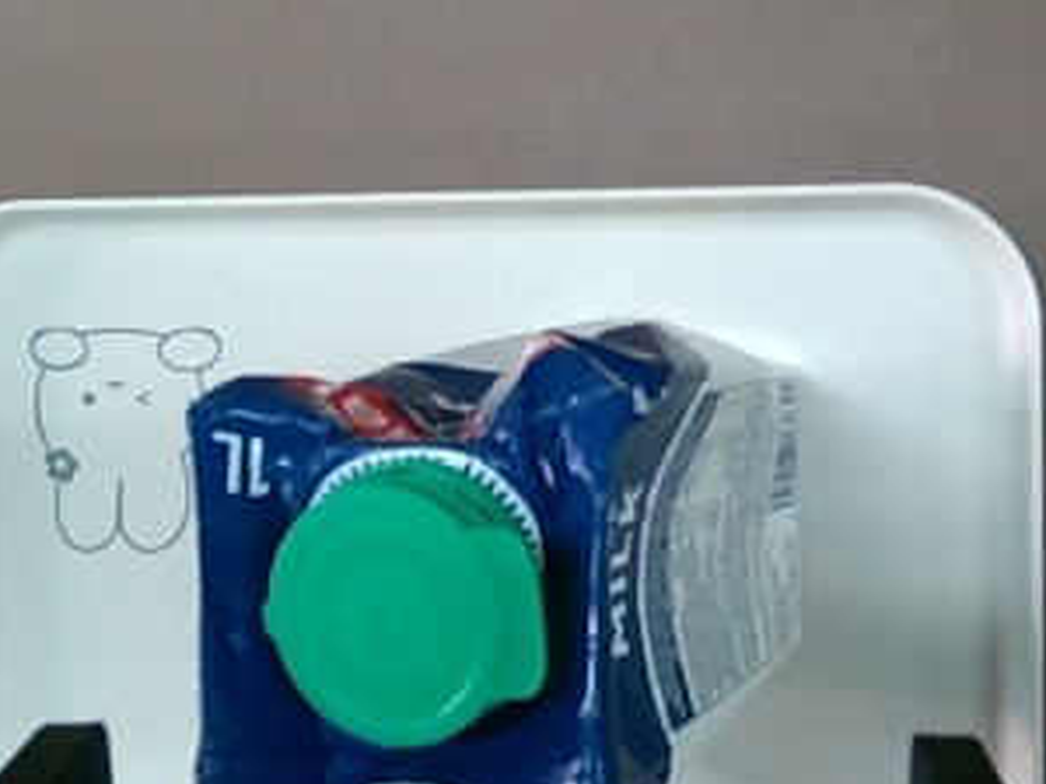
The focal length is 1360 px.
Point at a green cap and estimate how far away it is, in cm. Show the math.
Location: (407, 575)
Endpoints: (284, 664), (529, 536)
Span in the image = sqrt((529 - 284)^2 + (664 - 536)^2) = 276 px
Physical span ≈ 3.3 cm
Distance = focal length * physical span / span in the image = 1360 * 3.3 / 276 = 16.3 cm
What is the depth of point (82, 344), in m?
0.386
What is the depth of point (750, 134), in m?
0.351
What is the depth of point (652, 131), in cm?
35.7
